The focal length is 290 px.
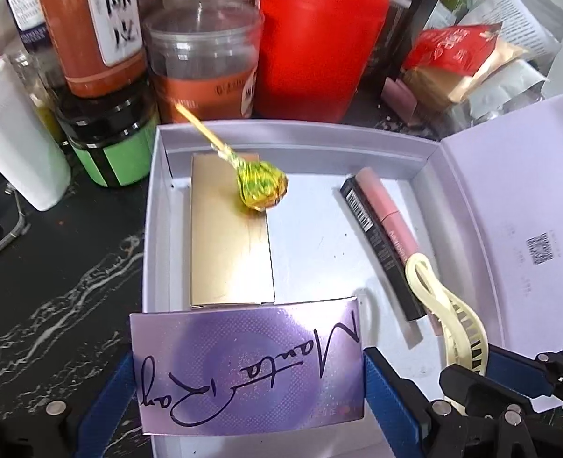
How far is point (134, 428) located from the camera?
0.426 feet

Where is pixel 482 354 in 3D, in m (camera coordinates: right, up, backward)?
(0.111, -0.061, -0.115)

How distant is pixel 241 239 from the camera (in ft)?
0.51

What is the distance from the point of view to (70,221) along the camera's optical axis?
0.18 meters

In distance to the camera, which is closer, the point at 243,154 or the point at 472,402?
the point at 472,402

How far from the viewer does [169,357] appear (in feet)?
0.29

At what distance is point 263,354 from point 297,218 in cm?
13.0

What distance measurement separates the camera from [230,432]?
3.27 inches

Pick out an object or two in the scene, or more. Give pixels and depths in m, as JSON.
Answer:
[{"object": "tray", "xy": [297, 136], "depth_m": 0.193}]

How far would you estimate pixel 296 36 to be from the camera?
173 mm

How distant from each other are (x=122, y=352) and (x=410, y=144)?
233mm

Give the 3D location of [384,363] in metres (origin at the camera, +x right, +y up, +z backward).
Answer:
(0.039, -0.048, -0.092)

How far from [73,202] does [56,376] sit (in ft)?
0.45

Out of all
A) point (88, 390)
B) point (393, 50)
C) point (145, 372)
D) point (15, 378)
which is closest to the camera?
point (88, 390)

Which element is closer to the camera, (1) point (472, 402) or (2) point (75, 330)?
(1) point (472, 402)

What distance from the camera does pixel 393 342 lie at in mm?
184

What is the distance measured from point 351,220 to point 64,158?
0.806ft

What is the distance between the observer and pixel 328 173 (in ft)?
0.77
